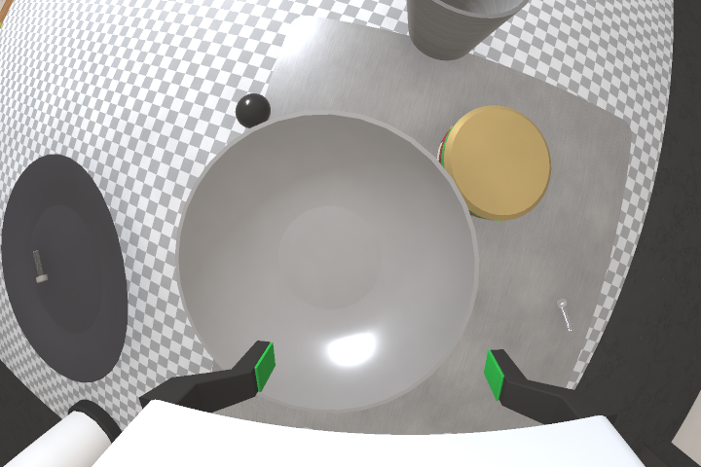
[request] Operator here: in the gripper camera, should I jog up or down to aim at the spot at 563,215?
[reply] up
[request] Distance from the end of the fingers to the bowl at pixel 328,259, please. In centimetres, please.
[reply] 13.9
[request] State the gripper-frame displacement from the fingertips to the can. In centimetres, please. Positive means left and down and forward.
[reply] -8.0, -8.3, 11.4
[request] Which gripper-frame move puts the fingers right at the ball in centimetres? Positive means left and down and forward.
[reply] 9.5, -12.2, 11.8
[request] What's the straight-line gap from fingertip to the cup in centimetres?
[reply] 19.2
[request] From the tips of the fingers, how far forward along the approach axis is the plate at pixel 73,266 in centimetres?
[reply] 11.8
